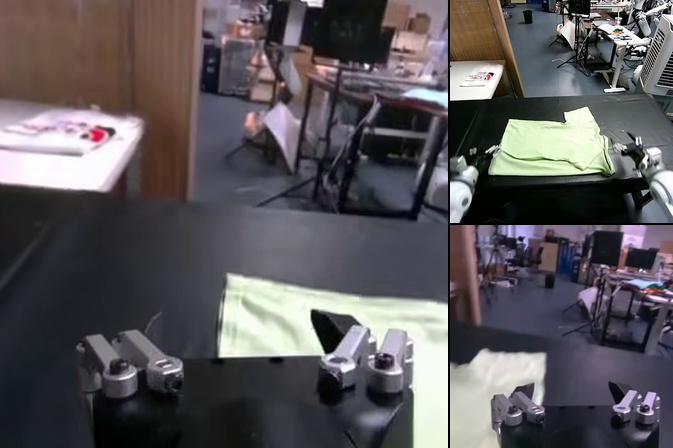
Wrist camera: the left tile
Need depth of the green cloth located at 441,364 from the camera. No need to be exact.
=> Its depth is about 35 centimeters.
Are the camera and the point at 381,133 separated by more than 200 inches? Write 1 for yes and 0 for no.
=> 0
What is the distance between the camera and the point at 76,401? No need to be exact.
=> About 28 centimeters.
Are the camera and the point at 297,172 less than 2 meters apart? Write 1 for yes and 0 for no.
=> 0
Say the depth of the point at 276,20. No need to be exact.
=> It's 283 centimeters away.
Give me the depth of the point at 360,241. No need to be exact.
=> It's 55 centimeters away.
